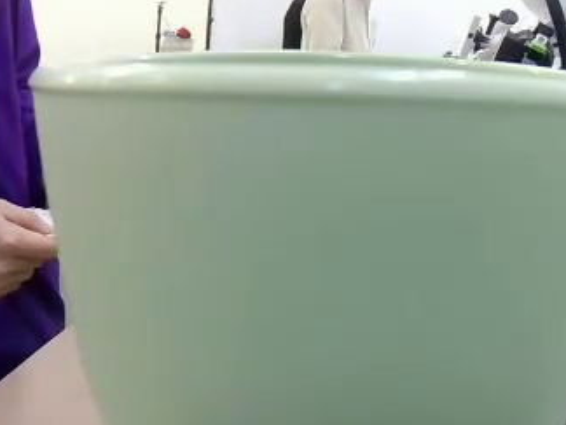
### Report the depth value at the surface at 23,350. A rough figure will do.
58 centimeters

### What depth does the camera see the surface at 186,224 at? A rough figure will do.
6 centimeters

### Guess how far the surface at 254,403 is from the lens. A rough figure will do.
6 centimeters

